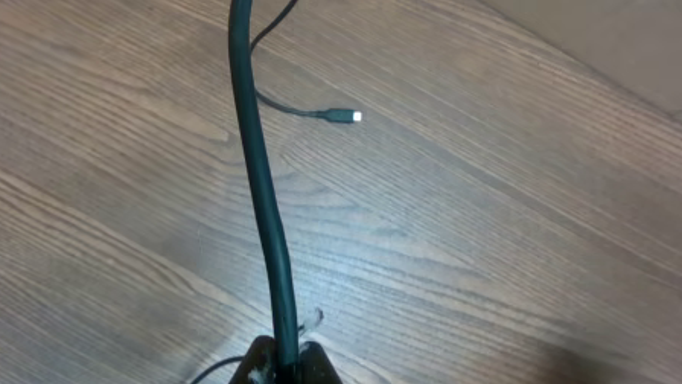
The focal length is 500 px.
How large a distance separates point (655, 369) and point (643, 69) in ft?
0.979

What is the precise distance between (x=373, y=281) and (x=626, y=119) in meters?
0.330

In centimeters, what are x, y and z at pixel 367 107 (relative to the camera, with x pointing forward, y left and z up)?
(47.9, -2.4, 8.1)

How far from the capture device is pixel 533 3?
1.661 feet

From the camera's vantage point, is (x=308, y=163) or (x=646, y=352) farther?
(x=646, y=352)

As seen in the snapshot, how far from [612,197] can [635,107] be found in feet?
0.348

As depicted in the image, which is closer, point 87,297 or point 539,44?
point 87,297

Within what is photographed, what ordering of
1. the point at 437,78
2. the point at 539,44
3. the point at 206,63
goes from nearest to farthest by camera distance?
1. the point at 206,63
2. the point at 437,78
3. the point at 539,44

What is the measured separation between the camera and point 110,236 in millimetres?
401

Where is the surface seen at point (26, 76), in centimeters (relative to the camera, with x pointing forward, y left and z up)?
(40.2, 27.2, 10.0)

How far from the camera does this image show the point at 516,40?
53.4cm

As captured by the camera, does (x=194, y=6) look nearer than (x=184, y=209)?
No

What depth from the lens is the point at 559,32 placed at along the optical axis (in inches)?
20.68

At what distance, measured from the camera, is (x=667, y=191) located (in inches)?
21.71

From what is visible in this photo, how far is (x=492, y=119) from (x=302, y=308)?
26.6 cm

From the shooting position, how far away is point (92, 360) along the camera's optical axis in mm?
383

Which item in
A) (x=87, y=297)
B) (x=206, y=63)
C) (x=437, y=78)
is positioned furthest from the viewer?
(x=437, y=78)

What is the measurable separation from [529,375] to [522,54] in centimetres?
32.0

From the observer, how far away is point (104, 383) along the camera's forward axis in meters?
0.383

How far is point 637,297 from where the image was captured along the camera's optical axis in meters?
0.521

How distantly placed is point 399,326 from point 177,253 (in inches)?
8.20

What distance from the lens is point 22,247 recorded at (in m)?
0.382

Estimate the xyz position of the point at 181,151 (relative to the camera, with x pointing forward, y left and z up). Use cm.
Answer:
(42.7, 14.1, 3.6)
